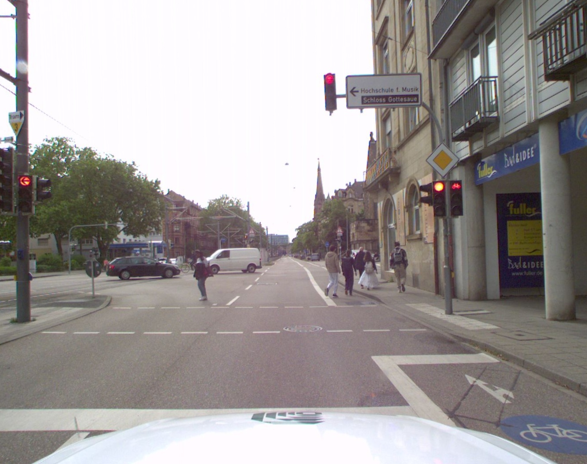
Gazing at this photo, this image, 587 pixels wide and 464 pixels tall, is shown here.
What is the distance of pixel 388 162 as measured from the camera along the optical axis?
58.6 ft

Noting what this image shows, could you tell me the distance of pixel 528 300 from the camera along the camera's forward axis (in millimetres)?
11517

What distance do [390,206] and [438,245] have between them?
301 inches

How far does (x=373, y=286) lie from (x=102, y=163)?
2357 inches

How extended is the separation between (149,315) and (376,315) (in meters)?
5.46

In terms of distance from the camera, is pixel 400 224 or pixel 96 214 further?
pixel 96 214

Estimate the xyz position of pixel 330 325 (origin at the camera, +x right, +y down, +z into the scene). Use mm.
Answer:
(730, 1880, 8721)

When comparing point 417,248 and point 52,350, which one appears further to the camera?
point 417,248

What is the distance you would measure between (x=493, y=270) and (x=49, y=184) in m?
11.7

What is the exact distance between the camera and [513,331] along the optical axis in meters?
7.41

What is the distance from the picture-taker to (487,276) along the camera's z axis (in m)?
12.3

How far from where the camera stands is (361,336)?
7.51 metres

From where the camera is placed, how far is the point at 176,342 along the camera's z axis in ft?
23.2

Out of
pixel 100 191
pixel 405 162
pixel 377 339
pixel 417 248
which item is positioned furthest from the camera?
pixel 100 191

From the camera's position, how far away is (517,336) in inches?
272

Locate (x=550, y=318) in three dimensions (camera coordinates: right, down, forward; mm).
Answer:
(5025, 1683, 8589)

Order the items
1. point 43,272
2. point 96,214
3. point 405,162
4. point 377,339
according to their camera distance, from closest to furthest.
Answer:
point 377,339 → point 405,162 → point 43,272 → point 96,214

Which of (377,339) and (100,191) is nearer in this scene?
(377,339)

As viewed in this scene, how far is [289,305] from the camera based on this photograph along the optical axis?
12.4m

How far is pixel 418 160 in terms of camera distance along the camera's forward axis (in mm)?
15358

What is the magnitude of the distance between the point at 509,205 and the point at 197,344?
386 inches

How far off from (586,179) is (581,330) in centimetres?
698

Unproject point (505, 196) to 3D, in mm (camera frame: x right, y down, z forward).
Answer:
(5982, -987, 12514)
